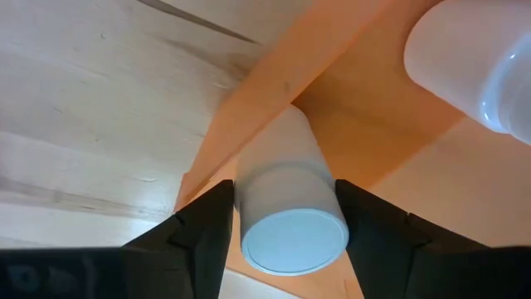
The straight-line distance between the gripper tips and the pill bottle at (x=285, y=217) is 2.8 cm.
